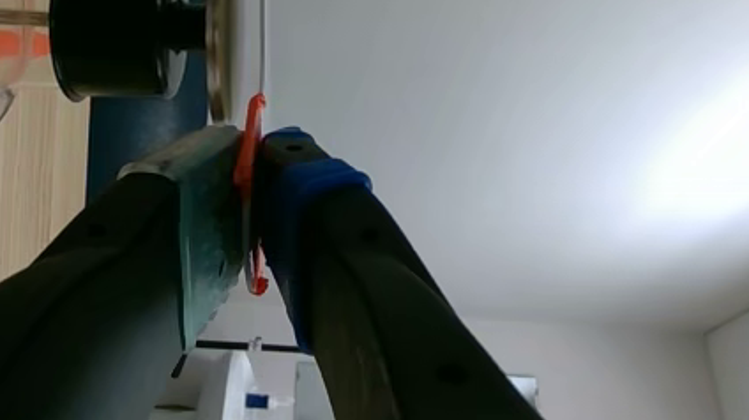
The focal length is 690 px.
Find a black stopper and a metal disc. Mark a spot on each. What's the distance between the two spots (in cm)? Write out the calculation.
Black stopper: pixel (124, 23), depth ≈ 14.9 cm
Metal disc: pixel (223, 36), depth ≈ 15.1 cm
Offset in the image plane ≈ 2.1 cm
Depth offset = 15.1 - 14.9 = 0.2 cm
Total distance = √(offset in the image plane² + depth offset²) = √(2.1² + 0.2²) = 2.1 cm
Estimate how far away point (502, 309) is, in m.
2.385
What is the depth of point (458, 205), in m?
1.817
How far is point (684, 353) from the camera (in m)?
2.423
